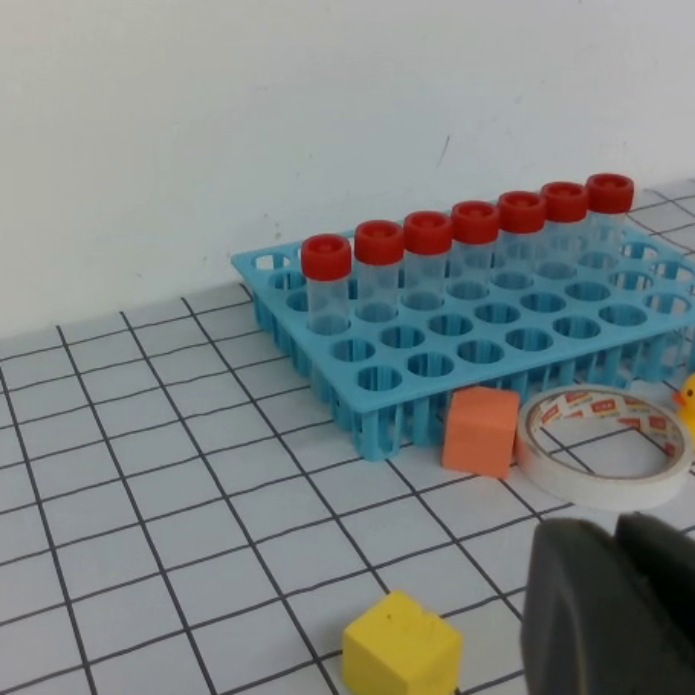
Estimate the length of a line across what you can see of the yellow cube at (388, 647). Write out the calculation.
Real size ≈ 4.7 cm
Edges: (342, 647), (462, 647)
Size in pixels = 462 − 342 = 120 px
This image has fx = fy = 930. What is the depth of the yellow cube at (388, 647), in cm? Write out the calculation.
Depth = focal length × real size / size in pixels = 930 × 4.7 / 120 = 36.4 cm
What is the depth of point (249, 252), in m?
0.64
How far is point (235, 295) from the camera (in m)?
0.68
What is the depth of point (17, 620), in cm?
42.3
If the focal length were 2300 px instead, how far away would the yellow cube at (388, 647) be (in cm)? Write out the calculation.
Depth = focal length × real size / size in pixels = 2300 × 4.7 / 120 = 90.1 cm
